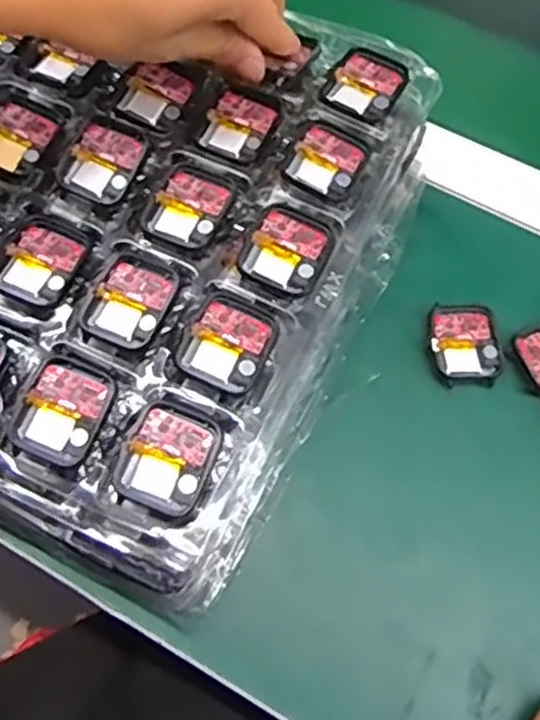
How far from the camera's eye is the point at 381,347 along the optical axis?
1.275 ft

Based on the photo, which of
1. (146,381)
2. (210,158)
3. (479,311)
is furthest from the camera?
(479,311)

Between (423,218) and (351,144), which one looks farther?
(423,218)

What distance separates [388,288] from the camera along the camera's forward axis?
398mm

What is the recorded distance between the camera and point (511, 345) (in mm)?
393

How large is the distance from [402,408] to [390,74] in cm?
17.8

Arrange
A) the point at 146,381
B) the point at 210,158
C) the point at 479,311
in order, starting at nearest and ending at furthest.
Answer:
the point at 146,381 < the point at 210,158 < the point at 479,311

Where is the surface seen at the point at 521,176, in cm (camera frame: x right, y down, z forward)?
(15.4, -11.3, 43.6)

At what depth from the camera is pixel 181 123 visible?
360 mm

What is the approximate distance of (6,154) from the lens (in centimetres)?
34.7

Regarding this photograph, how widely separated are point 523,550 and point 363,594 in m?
0.082

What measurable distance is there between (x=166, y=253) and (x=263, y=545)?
0.156 m

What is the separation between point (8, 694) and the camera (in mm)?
478

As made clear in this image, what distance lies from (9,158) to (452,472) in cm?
27.6

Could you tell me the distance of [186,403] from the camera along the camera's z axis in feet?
1.006

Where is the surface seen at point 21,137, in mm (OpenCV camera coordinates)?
(-126, -113, 352)

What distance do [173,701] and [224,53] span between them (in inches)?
14.57

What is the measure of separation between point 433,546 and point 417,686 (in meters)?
0.064

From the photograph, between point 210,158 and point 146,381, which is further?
point 210,158

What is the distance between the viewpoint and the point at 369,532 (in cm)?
36.9

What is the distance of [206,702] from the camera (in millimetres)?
433

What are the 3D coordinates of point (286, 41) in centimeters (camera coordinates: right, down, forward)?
(0.8, -16.3, 35.8)

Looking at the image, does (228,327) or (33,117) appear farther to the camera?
(33,117)
